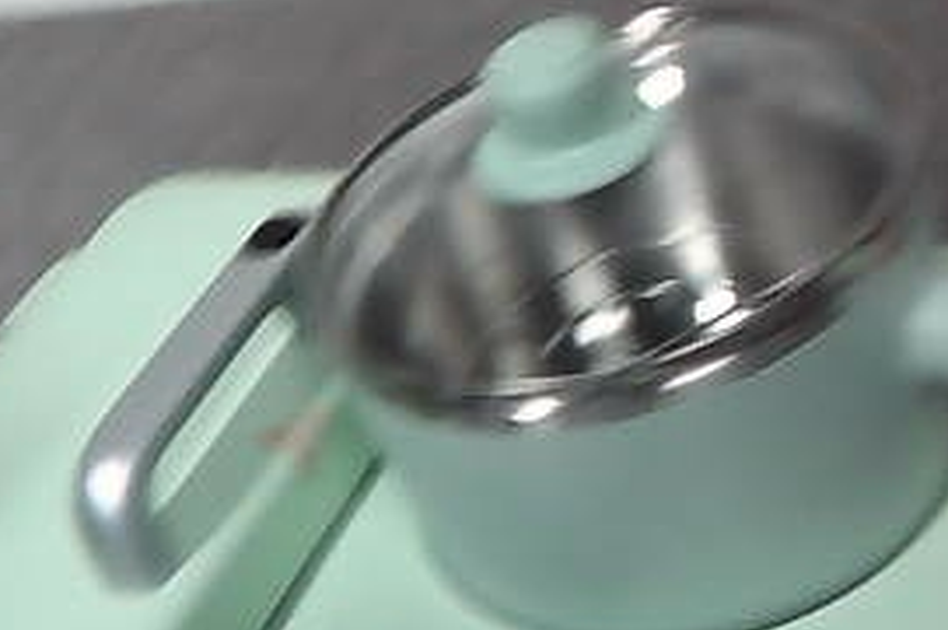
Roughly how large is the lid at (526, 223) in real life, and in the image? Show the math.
Physical span ≈ 15.6 cm
Edge pixels: (310, 246), (915, 183)
Span in pixels = sqrt((915 - 310)^2 + (246 - 183)^2) = 608 px
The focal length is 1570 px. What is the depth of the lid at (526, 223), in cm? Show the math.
Distance from the camera = focal length * physical span / span in pixels = 1570 * 15.6 / 608 = 40.3 cm
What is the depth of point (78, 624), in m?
0.444
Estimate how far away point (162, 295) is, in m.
0.551
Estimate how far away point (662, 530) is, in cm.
37.3
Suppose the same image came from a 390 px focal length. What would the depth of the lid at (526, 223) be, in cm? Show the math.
Distance from the camera = focal length * physical span / span in pixels = 390 * 15.6 / 608 = 10.0 cm
